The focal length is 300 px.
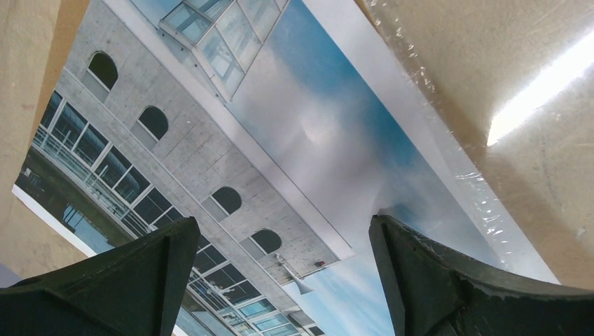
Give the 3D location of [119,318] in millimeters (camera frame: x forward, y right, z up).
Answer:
(84, -51, -41)

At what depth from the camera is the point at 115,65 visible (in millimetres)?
158

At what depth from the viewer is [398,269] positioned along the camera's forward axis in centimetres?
11.7

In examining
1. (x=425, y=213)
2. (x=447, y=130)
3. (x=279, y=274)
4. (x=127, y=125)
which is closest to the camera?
(x=447, y=130)

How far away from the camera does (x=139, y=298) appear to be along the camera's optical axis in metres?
0.094

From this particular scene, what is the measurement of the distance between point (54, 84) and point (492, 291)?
0.772ft

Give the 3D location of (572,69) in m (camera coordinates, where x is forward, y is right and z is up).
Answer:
(0.100, 0.091, 0.034)

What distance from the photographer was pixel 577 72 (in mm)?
100

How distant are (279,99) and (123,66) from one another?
0.289ft

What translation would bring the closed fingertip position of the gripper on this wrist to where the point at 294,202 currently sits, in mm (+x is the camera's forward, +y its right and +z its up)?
(15, 4, 8)

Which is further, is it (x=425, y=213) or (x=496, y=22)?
(x=425, y=213)

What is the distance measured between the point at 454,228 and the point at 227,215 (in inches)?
4.94

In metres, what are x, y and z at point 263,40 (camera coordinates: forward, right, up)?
(0.127, -0.016, 0.055)

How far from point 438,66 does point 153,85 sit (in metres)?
0.136

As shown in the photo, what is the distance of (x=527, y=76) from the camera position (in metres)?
0.105

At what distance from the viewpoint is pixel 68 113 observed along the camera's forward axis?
0.614 ft

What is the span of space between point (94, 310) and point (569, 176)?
0.165 metres

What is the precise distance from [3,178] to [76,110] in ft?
0.478

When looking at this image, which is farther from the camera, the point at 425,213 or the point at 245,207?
the point at 245,207

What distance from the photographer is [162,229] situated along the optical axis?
0.389 ft

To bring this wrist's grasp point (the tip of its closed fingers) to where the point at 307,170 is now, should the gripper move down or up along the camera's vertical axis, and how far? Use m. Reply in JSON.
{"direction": "up", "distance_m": 0.025}

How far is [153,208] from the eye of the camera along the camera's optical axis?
20.6 centimetres

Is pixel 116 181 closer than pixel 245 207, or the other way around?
pixel 245 207

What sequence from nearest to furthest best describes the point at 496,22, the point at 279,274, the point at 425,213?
the point at 496,22, the point at 425,213, the point at 279,274

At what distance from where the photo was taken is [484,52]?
0.106 m

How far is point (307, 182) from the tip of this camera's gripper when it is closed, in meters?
0.023

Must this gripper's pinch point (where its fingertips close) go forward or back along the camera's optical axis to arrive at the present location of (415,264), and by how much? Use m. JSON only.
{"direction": "back", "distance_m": 0.047}
